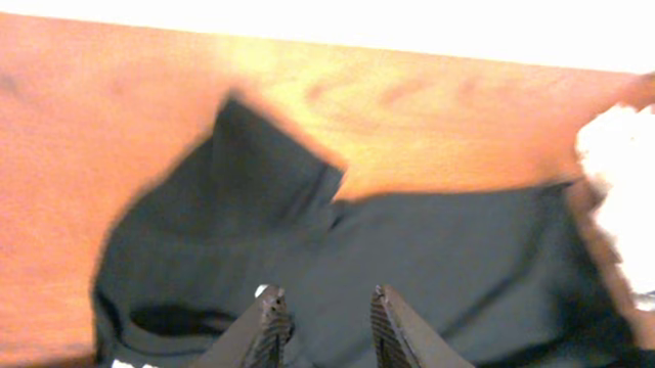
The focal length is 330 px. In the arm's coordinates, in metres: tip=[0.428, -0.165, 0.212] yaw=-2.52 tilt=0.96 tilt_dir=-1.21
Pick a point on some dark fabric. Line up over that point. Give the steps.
Dark fabric: at (239, 226)
Where the gripper would land: (241, 330)
Offset right in the image ≈ -0.013 m
Offset up in the image ≈ 0.089 m
Image right, in the arm's axes = (cos(yaw), sin(yaw)) = (cos(-2.52), sin(-2.52)) = (-0.813, -0.582)
Image up, in the arm's axes = (-sin(yaw), cos(yaw)) = (0.582, -0.813)
Move = offset right · image right + offset up · image up = -0.013 · (-0.813, -0.582) + 0.089 · (0.582, -0.813) = (0.062, -0.065) m
Target = tip + move = (0.428, -0.165) + (0.062, -0.065) = (0.490, -0.230) m
Distance to move = √(0.062² + (-0.065)²) = 0.090 m
Lined up before moving (within 0.02 m)? 0.090 ≥ 0.02, so no
